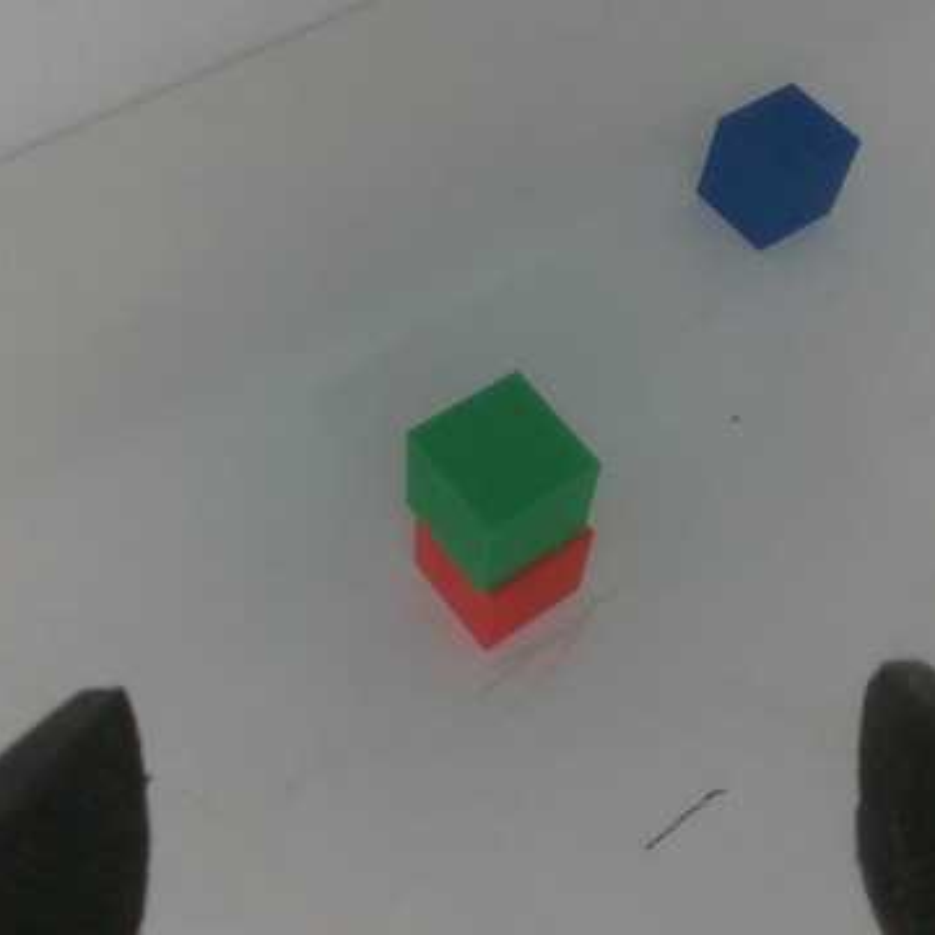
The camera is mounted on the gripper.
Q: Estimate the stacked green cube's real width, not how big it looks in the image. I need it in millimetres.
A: 65 mm
